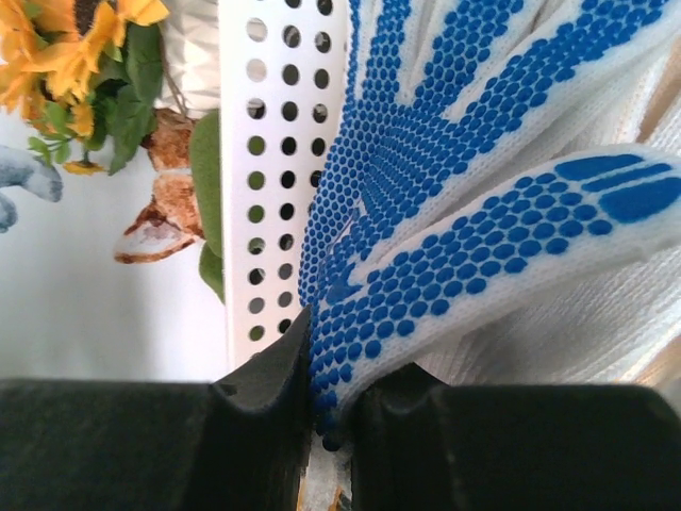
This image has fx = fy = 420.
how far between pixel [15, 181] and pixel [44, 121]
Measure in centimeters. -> Close to 7.6 cm.
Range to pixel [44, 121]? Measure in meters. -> It's 0.246 m away.
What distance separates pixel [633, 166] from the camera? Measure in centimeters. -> Maybe 6.7 cm.
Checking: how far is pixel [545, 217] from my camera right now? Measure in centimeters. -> Close to 7.0 cm.
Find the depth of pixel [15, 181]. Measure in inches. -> It's 11.5 in away.
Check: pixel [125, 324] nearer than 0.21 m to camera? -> no
